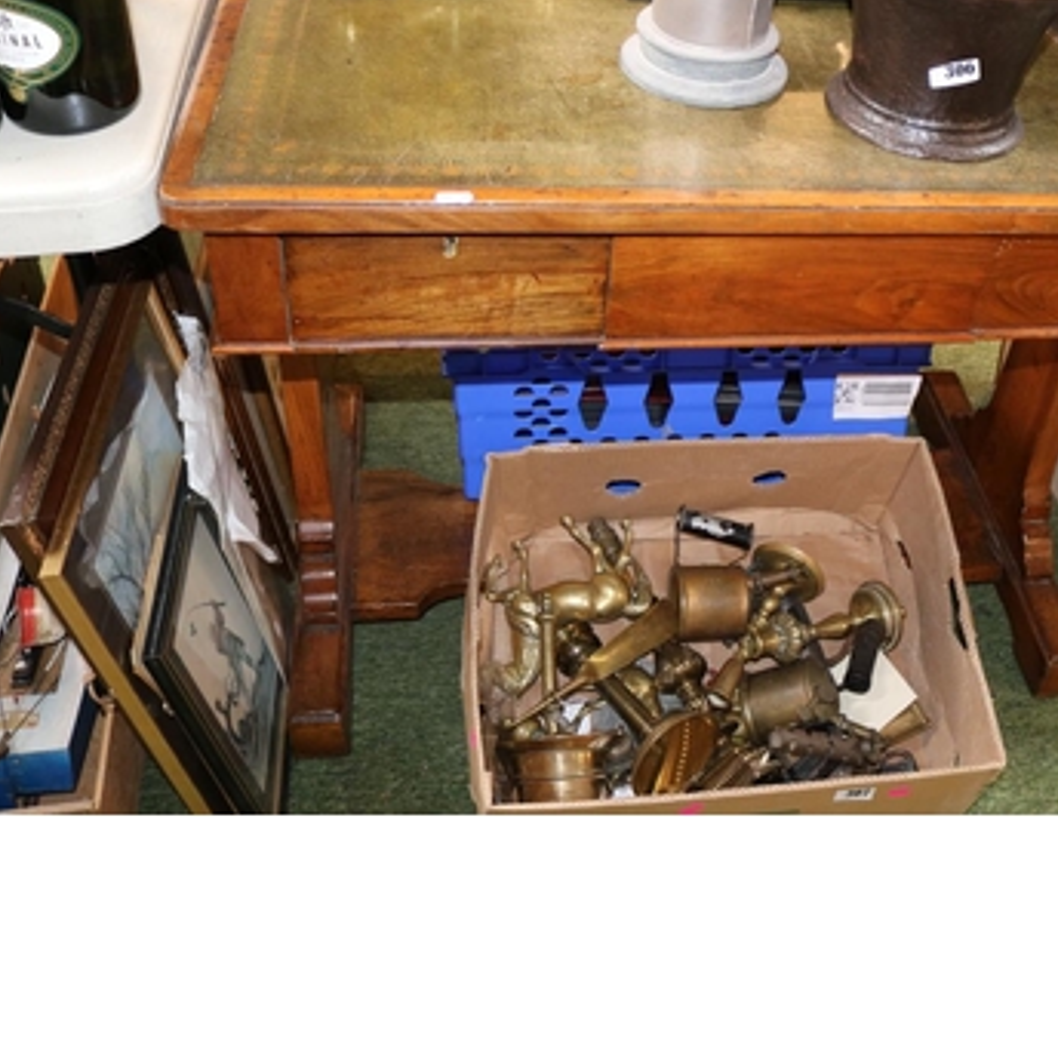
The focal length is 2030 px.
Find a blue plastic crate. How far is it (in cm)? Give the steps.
Position in the image: (672, 395)
Edge pixels: (456, 401), (911, 389)
Apparent size = √((911 − 456)² + (401 − 389)²) = 455 px
Physical size ≈ 50.2 cm
Distance = focal length × physical size ÷ apparent size = 2030 × 50.2 ÷ 455 = 224.0 cm
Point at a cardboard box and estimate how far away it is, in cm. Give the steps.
Position in the image: (782, 505)
Edge pixels: (481, 518), (973, 647)
Apparent size = √((973 − 481)² + (647 − 518)²) = 509 px
Physical size ≈ 55.1 cm
Distance = focal length × physical size ÷ apparent size = 2030 × 55.1 ÷ 509 = 219.8 cm
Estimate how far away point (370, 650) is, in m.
2.256
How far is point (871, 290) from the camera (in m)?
1.813
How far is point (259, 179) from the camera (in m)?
1.687
